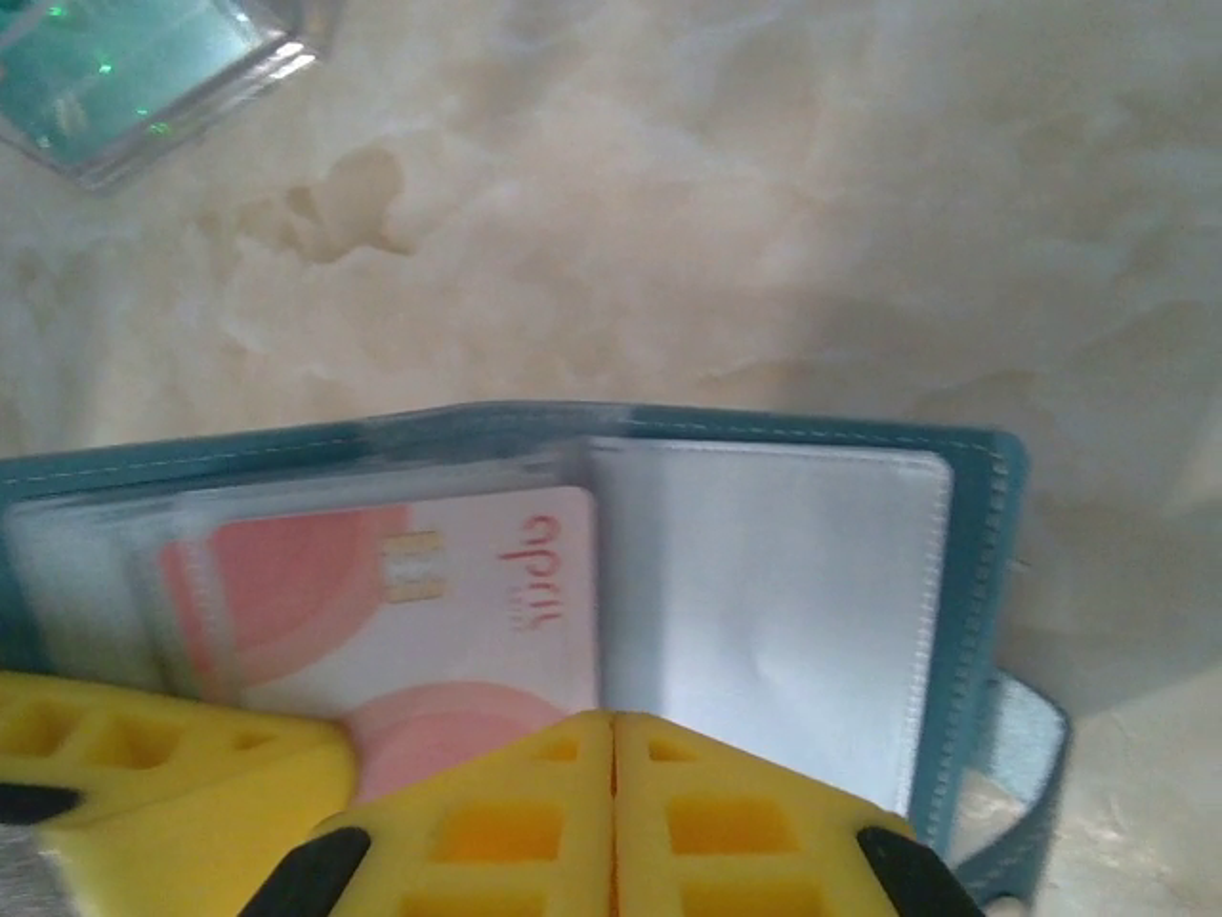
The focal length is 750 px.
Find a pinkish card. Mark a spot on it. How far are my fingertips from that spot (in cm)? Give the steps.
Where the fingertips would meet: pixel (616, 750), depth ≈ 9.3 cm
Pinkish card: pixel (430, 621), depth ≈ 11.3 cm
Ahead = object depth − fingertip depth = 11.3 − 9.3 = 2.0 cm
Right of the fingertips ≈ -2.8 cm
Down from the fingertips ≈ -1.2 cm
Straight-line distance = √(ahead² + right² + down²) = √(2.0² + (-2.8)² + (-1.2)²) = 3.6 cm
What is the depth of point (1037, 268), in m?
0.12
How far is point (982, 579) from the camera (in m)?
0.11
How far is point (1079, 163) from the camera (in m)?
0.12
